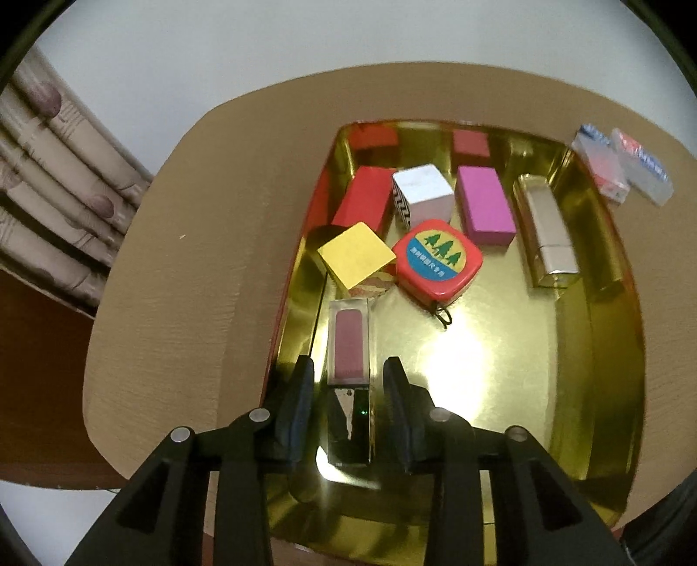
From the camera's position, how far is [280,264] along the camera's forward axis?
17.1cm

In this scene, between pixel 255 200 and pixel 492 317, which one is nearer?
pixel 492 317

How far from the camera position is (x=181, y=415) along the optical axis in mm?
142

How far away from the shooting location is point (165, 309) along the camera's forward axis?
18.0cm

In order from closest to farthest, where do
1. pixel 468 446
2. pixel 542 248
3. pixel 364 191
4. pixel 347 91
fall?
pixel 468 446 → pixel 542 248 → pixel 364 191 → pixel 347 91

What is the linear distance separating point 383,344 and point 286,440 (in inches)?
3.62

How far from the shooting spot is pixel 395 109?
241mm

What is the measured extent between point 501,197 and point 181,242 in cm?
26.5

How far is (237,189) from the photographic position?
22.5 centimetres

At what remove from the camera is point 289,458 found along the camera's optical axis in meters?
0.066

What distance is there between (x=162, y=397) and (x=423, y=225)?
214 millimetres

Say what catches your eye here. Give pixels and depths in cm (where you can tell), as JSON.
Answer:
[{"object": "red tape measure", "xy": [438, 259], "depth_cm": 14.0}, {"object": "curtain", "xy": [52, 183]}, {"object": "white cube", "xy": [425, 192], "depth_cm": 14.4}, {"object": "gold-lined tin", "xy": [580, 331]}, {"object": "silver lipstick", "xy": [547, 231], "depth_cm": 13.2}, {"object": "red block", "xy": [364, 200], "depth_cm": 16.7}]

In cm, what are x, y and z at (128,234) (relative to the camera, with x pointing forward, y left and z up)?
(25.2, 27.7, 7.6)

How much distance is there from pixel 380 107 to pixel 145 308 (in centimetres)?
31.6

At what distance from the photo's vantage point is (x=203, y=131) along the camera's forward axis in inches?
12.69

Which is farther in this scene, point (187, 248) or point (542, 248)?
point (187, 248)

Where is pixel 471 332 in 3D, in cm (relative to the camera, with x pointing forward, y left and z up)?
(14.3, -7.4, -2.3)

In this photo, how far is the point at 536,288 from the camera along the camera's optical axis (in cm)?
14.2
